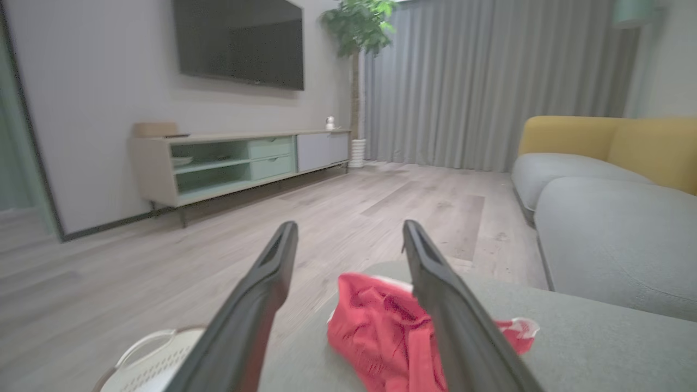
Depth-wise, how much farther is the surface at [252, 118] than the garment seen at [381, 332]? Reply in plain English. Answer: by 196cm
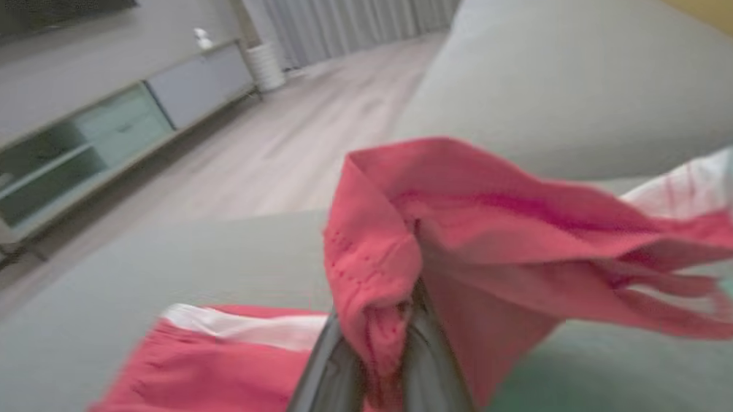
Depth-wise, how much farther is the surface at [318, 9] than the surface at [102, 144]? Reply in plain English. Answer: by 171cm
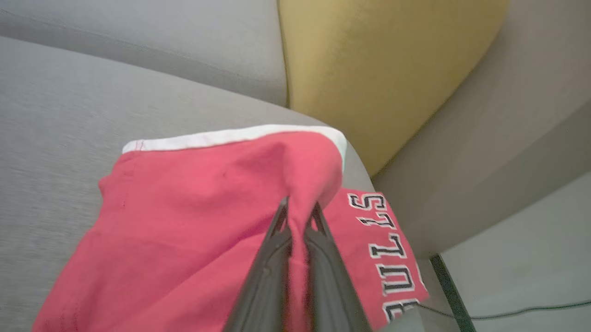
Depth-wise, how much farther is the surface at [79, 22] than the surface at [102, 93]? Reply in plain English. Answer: by 13cm
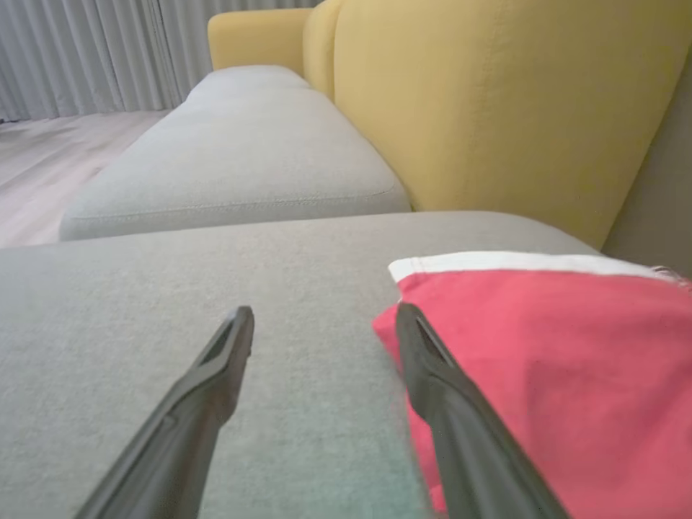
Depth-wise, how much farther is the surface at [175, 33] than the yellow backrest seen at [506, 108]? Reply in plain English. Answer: by 250cm
